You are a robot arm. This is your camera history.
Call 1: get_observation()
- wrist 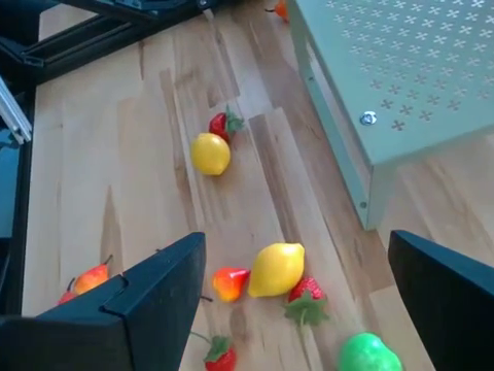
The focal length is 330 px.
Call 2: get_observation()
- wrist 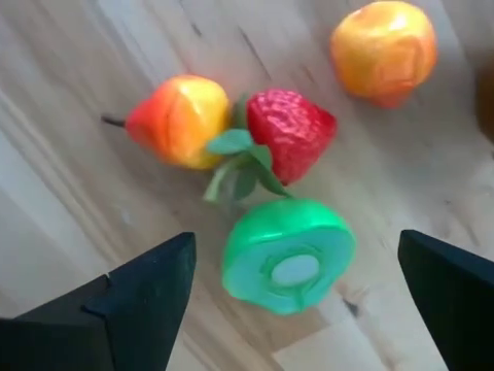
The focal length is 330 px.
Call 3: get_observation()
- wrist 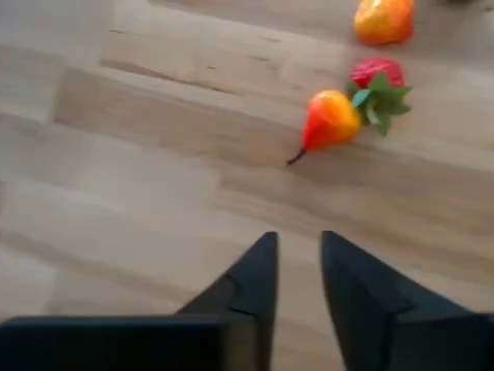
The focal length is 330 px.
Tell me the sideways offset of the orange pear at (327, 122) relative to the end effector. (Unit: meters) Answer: 0.019 m to the right
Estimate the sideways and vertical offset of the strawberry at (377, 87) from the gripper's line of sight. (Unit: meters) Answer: 0.044 m to the right; 0.043 m up
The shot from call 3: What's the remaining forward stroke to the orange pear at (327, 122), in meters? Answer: Roughly 0.081 m
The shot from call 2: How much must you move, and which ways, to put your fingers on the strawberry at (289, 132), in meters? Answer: 0.005 m to the left; 0.035 m up; 0.004 m forward
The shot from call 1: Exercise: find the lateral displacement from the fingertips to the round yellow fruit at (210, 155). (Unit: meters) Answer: 0.077 m to the left
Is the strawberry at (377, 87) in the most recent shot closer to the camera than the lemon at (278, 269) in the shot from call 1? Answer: Yep
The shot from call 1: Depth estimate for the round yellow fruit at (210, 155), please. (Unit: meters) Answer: Roughly 0.359 m
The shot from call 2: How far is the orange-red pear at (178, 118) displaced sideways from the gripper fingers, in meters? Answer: 0.038 m to the left
